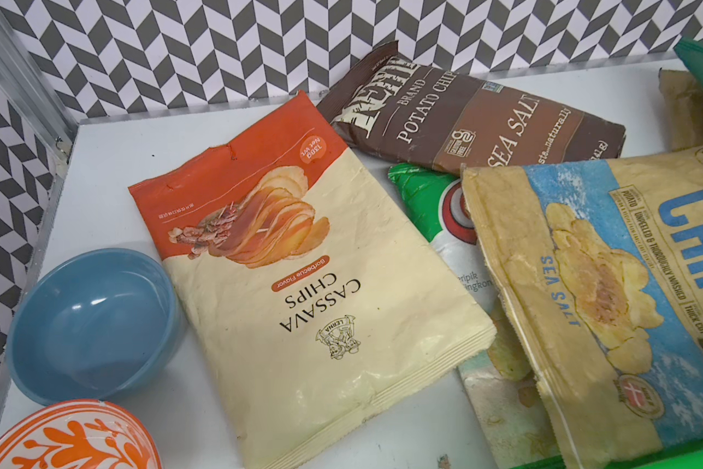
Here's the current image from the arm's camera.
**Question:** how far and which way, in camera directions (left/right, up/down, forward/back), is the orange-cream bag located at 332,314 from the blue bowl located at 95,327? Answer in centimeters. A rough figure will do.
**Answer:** Right: 19 cm, up: 1 cm, back: 4 cm.

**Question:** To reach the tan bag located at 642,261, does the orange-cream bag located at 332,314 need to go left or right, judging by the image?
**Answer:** Right.

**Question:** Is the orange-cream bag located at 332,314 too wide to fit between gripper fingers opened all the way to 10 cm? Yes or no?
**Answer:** Yes.

